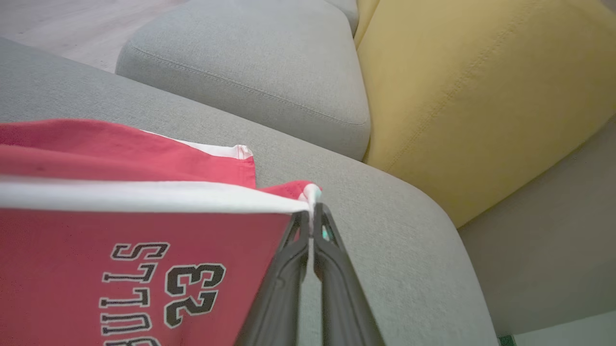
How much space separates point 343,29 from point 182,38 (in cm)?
86.3

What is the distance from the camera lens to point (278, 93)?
1.634 feet

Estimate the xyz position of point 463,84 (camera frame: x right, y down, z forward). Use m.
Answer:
(0.258, -0.179, 0.387)

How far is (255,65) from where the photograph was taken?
1.701 ft

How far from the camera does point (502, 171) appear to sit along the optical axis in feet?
1.595

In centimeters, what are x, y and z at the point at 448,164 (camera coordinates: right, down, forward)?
(29.1, -5.8, 48.7)

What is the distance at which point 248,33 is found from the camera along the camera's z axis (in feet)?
2.018

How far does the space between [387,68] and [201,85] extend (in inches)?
18.72

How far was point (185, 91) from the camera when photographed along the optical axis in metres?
0.459

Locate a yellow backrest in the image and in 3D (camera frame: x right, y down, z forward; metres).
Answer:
(481, 96), at (0.290, -0.159, 0.386)

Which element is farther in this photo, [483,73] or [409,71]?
[409,71]

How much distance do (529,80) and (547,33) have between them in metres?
0.067

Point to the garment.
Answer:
[120,249]

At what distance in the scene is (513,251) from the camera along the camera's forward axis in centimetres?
50.3

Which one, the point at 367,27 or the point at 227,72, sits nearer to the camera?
the point at 227,72

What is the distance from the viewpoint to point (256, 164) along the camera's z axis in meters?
0.295

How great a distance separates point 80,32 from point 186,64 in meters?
1.077

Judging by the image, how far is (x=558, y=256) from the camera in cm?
42.6

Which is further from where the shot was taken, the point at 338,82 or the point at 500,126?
the point at 338,82
